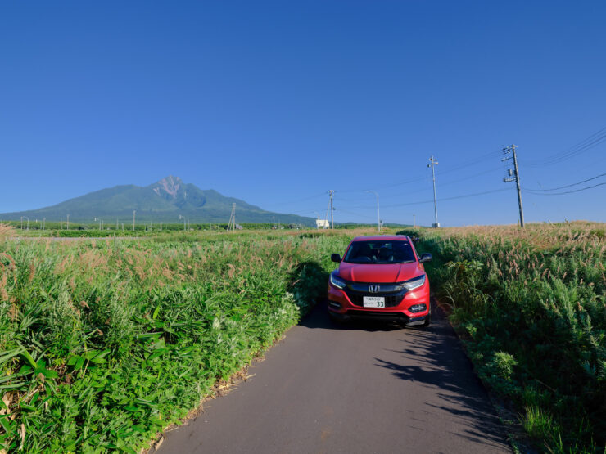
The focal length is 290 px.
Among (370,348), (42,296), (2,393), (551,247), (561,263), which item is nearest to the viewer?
(2,393)

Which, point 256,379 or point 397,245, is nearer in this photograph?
point 256,379

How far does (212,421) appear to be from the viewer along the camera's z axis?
2.92 m

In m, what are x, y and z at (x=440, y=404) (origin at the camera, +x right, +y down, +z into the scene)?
(1.51, 1.96, 3.17)

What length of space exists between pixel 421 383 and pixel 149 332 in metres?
3.28

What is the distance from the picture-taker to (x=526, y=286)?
5406mm

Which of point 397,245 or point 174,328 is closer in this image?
point 174,328

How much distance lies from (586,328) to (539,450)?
72.8 inches

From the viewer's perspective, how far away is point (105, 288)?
2904 millimetres

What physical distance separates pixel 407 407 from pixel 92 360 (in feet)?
10.0

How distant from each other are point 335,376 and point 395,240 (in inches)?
171

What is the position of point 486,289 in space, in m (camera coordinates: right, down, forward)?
(4.12, 1.41, 6.44)

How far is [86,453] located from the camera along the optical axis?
202 centimetres

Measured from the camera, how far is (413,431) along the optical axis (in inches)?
108

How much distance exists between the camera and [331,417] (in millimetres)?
2969

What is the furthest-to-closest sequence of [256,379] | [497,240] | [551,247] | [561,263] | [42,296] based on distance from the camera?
1. [497,240]
2. [551,247]
3. [561,263]
4. [256,379]
5. [42,296]

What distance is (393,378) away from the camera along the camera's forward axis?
3.79 m

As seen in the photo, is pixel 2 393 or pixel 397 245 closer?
pixel 2 393

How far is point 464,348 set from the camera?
469cm

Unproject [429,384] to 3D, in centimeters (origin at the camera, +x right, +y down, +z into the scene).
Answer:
(158, 198, 360)

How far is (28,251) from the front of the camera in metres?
3.51

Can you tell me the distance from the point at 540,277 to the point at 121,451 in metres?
6.94

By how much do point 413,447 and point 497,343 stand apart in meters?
2.75
